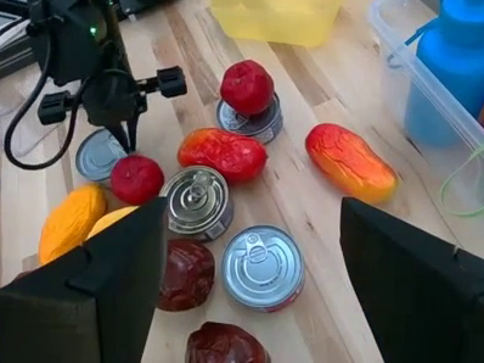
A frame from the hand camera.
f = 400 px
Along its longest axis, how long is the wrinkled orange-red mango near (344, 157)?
About 113mm.
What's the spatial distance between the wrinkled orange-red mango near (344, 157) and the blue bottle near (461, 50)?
About 148mm.
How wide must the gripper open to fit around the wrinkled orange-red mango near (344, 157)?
About 54mm.
